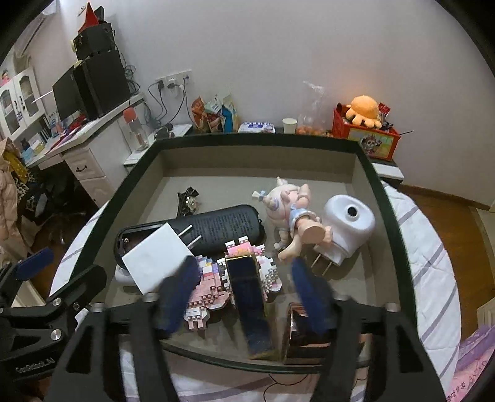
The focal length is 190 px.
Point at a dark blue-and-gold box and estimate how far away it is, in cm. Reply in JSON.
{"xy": [251, 297], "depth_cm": 11.4}
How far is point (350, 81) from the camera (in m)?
0.69
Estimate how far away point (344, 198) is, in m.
0.14
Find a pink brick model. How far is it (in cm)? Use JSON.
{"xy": [216, 278], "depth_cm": 14.0}
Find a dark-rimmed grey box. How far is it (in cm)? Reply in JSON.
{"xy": [260, 140], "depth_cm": 22.6}
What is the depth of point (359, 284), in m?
0.14
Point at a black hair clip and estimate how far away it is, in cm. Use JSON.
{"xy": [186, 201], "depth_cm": 21.4}
